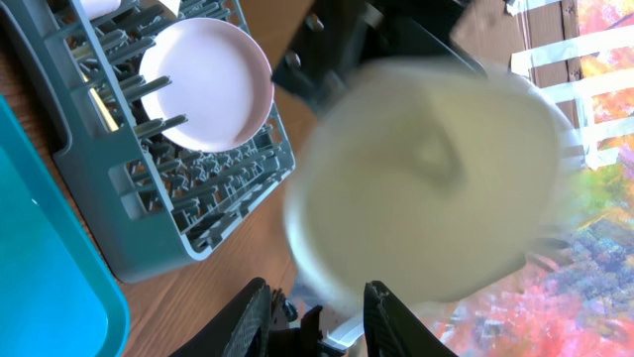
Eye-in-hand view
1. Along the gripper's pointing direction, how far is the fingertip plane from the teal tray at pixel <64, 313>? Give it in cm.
14.9 cm in the pointing direction.
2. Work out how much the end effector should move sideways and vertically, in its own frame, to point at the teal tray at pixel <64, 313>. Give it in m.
To line the gripper up with the teal tray at pixel <64, 313> in its own frame, it should move 0.245 m to the left and 0.181 m down.
